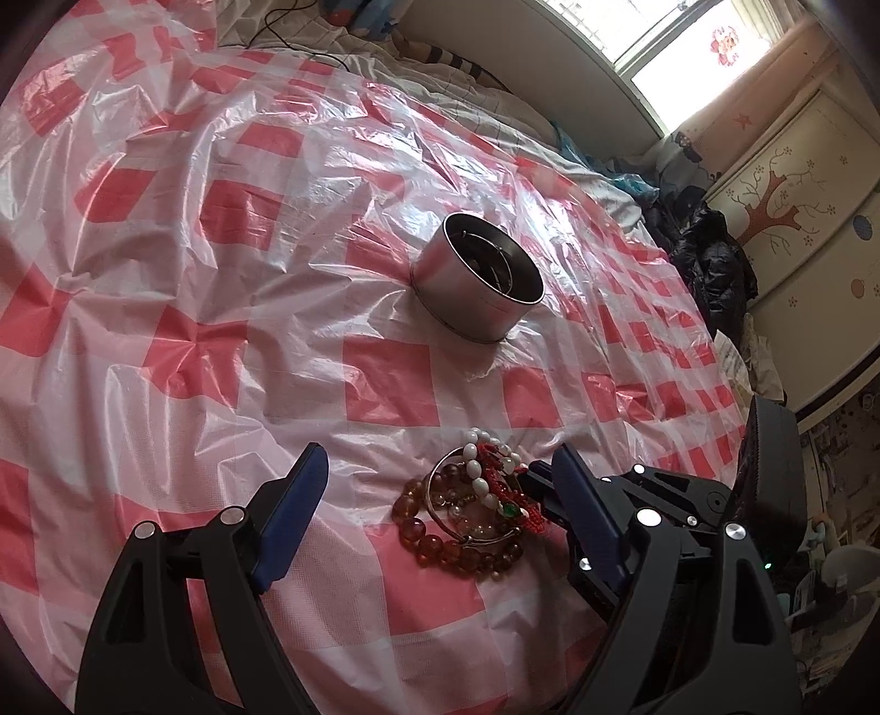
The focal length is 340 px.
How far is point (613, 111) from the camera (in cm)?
92.9
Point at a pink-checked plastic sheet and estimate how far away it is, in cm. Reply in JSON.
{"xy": [215, 224], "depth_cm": 17.0}
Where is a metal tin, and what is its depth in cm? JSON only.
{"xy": [474, 279], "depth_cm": 21.8}
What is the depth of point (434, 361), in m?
0.217
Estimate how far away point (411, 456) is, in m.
0.174
